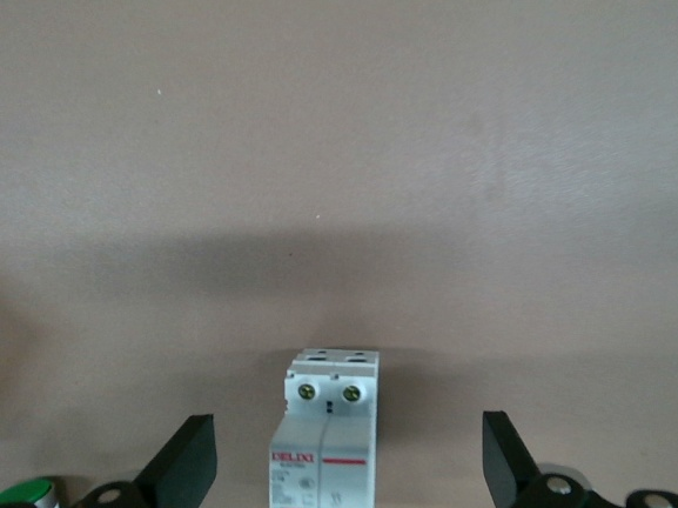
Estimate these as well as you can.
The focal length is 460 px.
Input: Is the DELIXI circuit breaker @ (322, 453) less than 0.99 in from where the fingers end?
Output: yes
